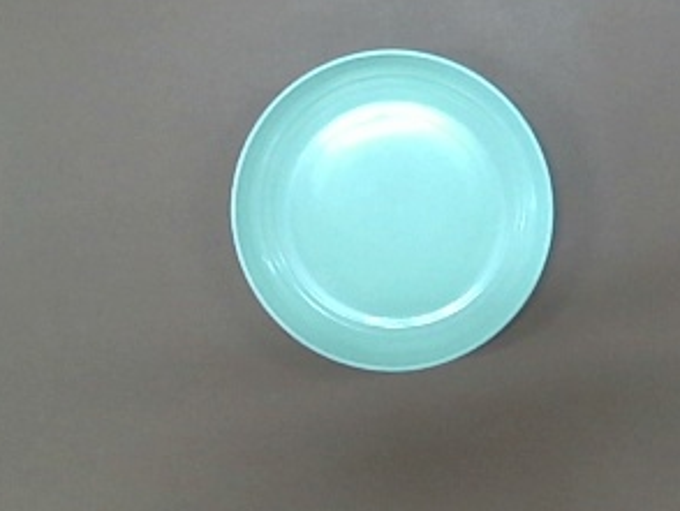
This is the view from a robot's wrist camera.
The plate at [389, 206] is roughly 20 centimeters across.
